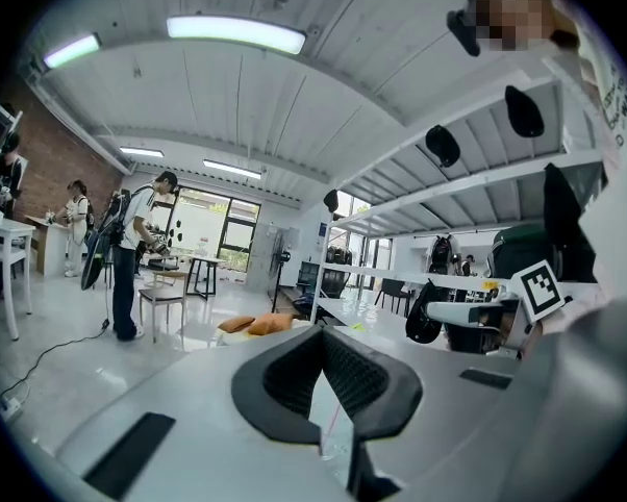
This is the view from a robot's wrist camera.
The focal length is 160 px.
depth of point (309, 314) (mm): 1933
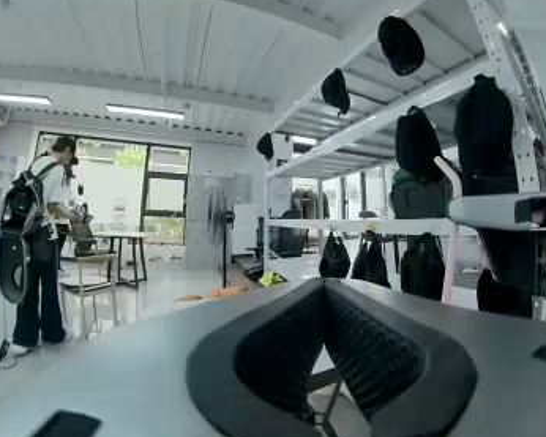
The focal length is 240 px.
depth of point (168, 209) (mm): 4976
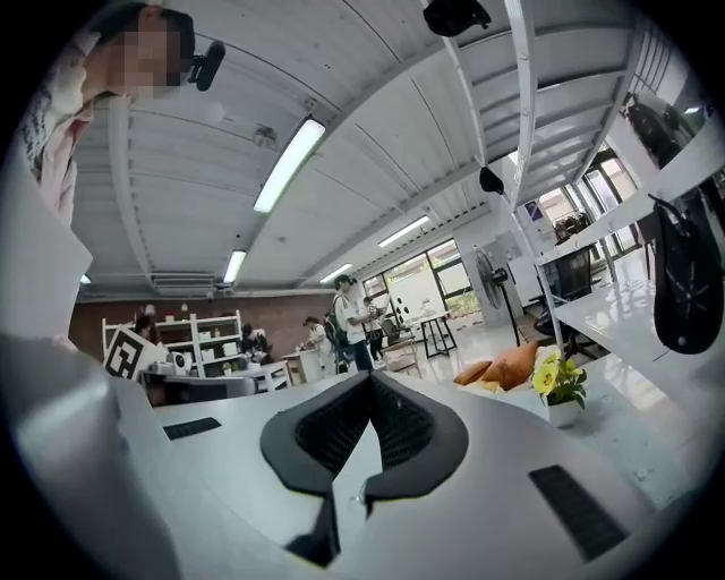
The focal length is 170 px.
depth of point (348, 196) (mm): 2480
